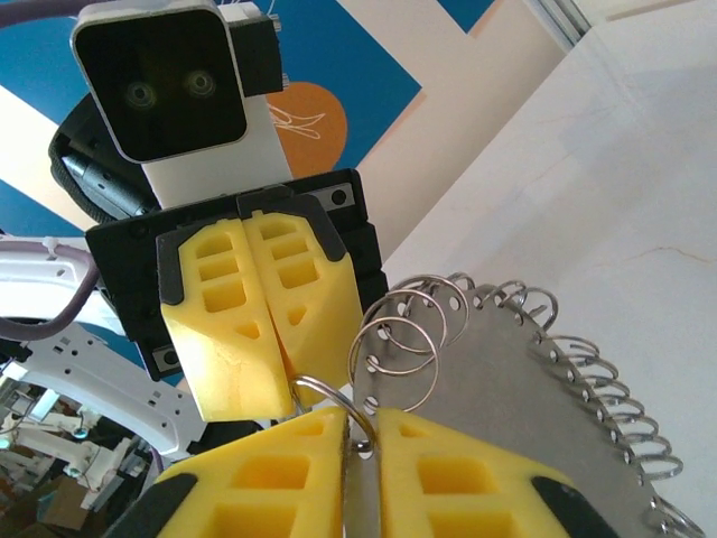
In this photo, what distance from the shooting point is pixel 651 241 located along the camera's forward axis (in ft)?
1.17

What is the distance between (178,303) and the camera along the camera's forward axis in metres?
0.11

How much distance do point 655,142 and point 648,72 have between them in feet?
0.44

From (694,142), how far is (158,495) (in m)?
0.48

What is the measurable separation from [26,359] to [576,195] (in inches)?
22.30

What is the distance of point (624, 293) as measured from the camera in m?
0.35

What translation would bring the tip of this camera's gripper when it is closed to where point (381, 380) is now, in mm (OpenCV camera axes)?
(6, -3, 26)

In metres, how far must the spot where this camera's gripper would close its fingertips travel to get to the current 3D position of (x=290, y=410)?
0.02

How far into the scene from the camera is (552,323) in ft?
1.21

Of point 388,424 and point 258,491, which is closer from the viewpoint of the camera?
point 258,491

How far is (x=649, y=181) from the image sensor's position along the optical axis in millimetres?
398

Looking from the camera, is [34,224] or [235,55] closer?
[235,55]

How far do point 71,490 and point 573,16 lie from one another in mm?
3154

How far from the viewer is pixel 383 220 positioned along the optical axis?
0.79 meters

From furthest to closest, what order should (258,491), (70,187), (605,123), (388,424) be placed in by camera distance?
(605,123) > (70,187) > (388,424) > (258,491)

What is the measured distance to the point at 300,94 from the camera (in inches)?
27.36

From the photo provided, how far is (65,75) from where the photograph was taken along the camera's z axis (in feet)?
2.08

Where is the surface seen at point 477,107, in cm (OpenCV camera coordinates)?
(20.7, -27.6, 74.8)

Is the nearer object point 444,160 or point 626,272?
point 626,272

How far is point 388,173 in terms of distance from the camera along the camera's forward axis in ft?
2.49

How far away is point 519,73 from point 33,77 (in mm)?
753

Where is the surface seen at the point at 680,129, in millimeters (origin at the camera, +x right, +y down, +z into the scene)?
(301, -130, 405)

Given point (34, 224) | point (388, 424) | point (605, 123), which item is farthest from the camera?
point (34, 224)

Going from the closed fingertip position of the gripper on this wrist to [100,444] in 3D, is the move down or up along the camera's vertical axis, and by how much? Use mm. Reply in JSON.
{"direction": "down", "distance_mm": 484}

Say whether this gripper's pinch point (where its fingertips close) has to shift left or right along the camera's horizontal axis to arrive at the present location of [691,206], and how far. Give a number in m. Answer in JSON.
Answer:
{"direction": "right", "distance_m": 0.266}

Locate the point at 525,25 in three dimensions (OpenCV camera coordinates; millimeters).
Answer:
(279, -401, 717)

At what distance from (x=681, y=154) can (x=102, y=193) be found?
452 millimetres
